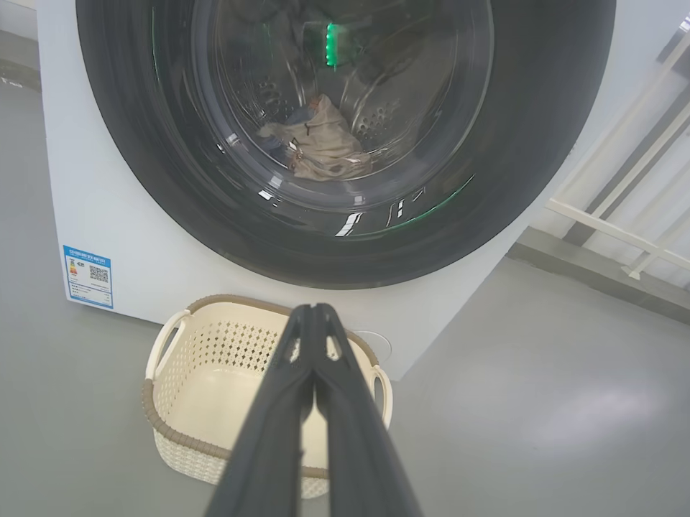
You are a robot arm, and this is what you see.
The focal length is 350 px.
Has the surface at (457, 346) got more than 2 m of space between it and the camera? no
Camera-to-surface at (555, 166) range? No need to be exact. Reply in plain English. The surface at (555, 166) appears at a camera distance of 0.37 m.
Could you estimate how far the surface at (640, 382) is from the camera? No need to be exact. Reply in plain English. In this image, the depth of the surface at (640, 382) is roughly 1.07 m.
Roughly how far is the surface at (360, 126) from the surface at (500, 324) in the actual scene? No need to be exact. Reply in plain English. The segment joining the surface at (360, 126) and the surface at (500, 324) has a length of 0.79 m.
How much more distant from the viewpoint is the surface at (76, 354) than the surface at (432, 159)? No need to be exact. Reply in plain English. The distance from the camera to the surface at (76, 354) minus the distance to the surface at (432, 159) comes out to 0.07 m.
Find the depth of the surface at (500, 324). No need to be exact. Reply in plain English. Relative to the camera, the surface at (500, 324) sits at a depth of 1.03 m.
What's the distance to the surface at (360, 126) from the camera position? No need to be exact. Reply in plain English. Relative to the camera, the surface at (360, 126) sits at a depth of 0.48 m.
